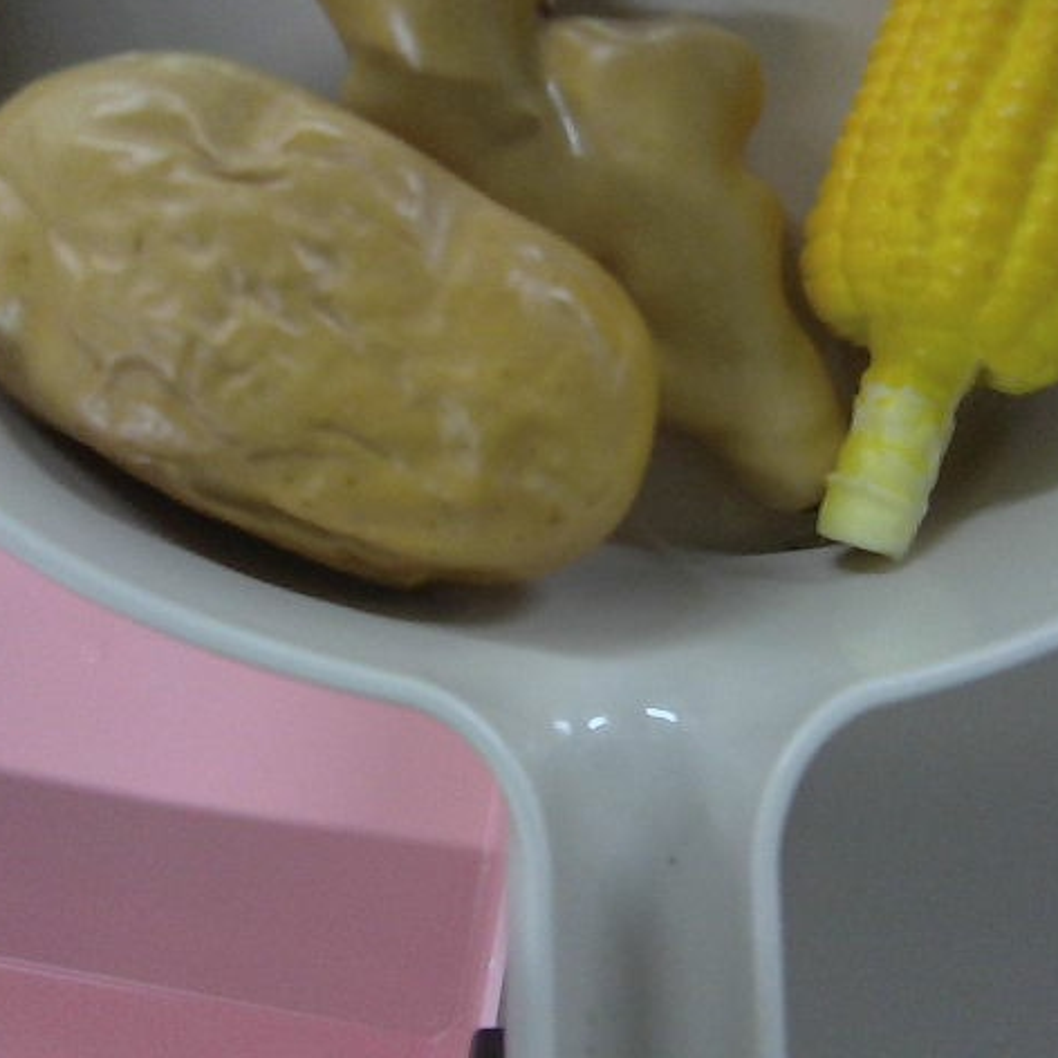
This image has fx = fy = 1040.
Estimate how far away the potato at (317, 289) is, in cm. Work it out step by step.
Actual size ≈ 5.1 cm
Opposite edges: (194, 506), (401, 144)
Size in pixels = √((401 − 194)² + (506 − 144)²) = 417 px
Distance = focal length × actual size ÷ size in pixels = 1040 × 5.1 ÷ 417 = 12.7 cm
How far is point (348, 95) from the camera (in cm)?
14.9
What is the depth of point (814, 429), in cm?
15.9
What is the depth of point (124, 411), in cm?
12.2
